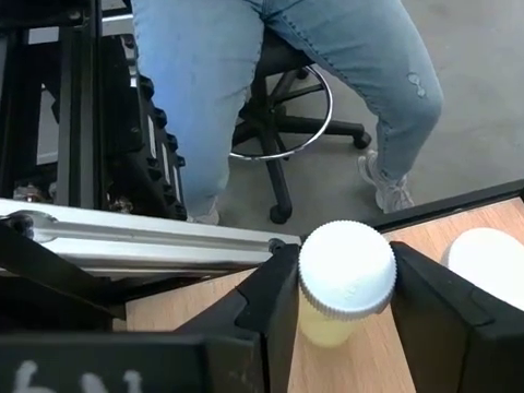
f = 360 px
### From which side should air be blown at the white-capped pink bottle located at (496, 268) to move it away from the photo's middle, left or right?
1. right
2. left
2. left

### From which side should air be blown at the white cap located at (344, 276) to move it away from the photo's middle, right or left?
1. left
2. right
1. left

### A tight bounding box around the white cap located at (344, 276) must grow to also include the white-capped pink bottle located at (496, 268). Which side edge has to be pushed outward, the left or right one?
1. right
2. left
1. right

